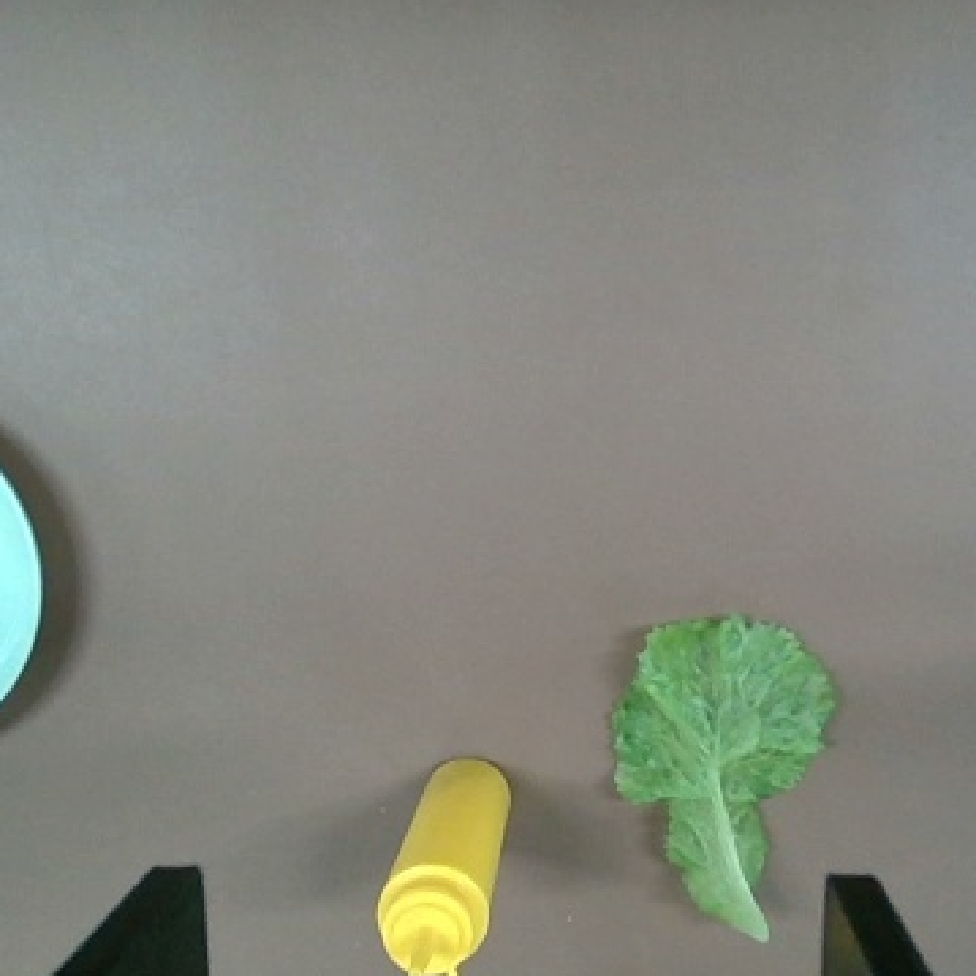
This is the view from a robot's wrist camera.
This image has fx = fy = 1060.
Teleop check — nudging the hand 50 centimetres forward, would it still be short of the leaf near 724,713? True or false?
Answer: False
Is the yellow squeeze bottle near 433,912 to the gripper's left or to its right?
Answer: Left
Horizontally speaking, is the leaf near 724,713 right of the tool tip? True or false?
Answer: True
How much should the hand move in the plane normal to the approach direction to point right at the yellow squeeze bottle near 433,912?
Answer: Left by 52 millimetres, down by 132 millimetres
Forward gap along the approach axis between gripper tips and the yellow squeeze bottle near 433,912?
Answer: 252 millimetres
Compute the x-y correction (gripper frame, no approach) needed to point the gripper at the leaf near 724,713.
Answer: Right by 83 millimetres, down by 89 millimetres
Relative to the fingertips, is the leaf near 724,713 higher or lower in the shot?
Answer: Higher
